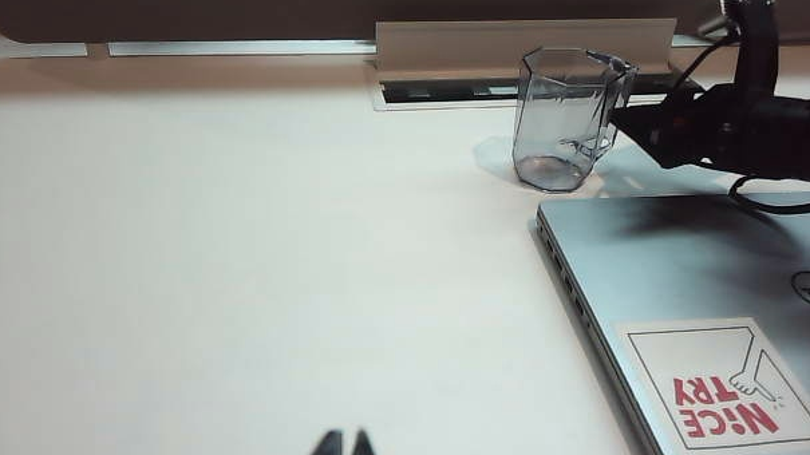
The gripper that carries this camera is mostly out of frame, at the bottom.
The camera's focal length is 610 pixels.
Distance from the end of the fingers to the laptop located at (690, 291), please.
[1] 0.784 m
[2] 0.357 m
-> 2
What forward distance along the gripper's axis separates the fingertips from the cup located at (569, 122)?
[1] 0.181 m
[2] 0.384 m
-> 2
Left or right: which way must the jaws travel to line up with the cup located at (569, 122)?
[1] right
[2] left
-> 1
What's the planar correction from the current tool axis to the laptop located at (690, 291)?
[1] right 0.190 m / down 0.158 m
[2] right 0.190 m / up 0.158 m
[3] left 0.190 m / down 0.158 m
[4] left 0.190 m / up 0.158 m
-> 1
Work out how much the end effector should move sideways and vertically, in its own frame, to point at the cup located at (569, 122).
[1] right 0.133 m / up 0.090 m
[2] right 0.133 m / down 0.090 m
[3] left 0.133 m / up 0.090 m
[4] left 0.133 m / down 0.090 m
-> 2
